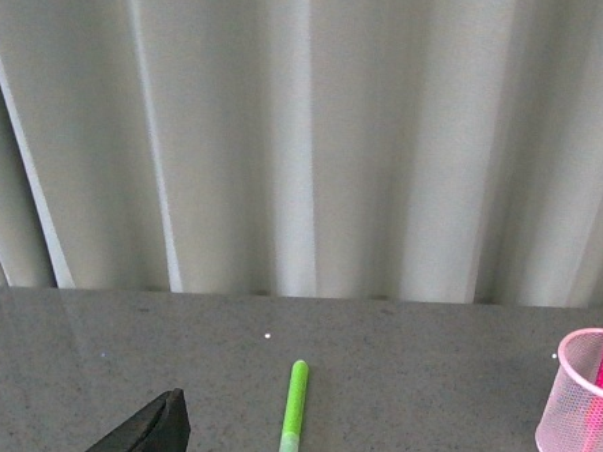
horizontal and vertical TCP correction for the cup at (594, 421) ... 17 centimetres to the right and 21 centimetres down.
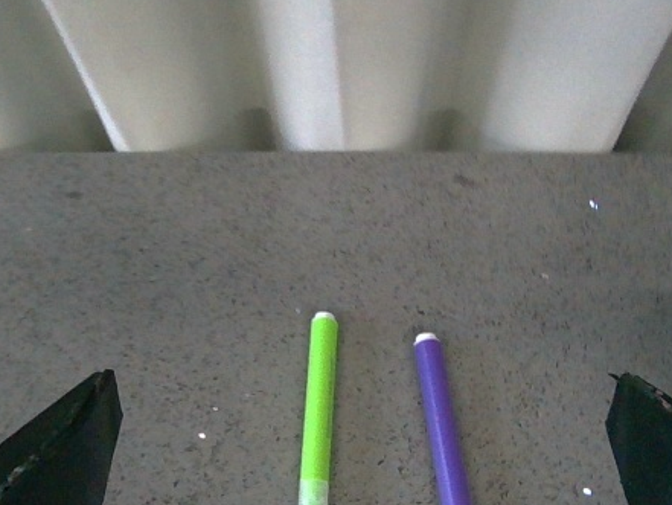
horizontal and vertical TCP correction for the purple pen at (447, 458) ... 7 centimetres to the right and 17 centimetres down.
